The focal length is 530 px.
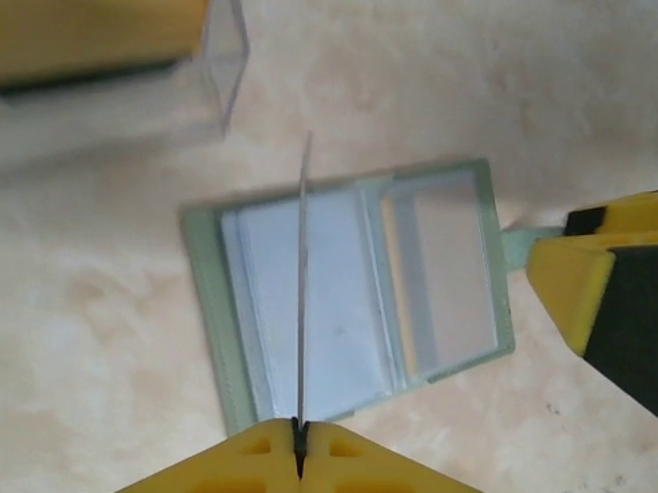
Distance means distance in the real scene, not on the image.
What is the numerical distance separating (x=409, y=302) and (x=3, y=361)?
0.170m

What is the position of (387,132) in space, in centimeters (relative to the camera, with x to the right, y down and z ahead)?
(2.7, -5.3, 25.1)

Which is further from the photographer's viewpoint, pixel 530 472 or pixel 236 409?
pixel 530 472

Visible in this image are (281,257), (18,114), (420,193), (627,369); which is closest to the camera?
(627,369)

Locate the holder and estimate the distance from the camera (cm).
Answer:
(413, 287), 25.1 cm

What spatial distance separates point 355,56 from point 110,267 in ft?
0.468

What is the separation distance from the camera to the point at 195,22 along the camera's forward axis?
0.168 m

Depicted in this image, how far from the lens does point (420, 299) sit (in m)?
0.253

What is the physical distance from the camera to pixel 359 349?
23.7 cm

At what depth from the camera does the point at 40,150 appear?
7.17 inches

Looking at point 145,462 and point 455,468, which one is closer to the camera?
point 145,462

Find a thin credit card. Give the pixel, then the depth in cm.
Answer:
(305, 281), 22.6 cm

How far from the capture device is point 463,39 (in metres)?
0.273

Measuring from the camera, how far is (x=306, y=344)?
0.741 feet

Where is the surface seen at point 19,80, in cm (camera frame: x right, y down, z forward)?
(-10.3, -5.5, 16.9)

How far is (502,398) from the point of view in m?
0.284

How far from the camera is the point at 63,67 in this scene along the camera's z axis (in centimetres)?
15.5

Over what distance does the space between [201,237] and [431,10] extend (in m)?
0.161

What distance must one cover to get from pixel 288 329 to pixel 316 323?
0.042 feet
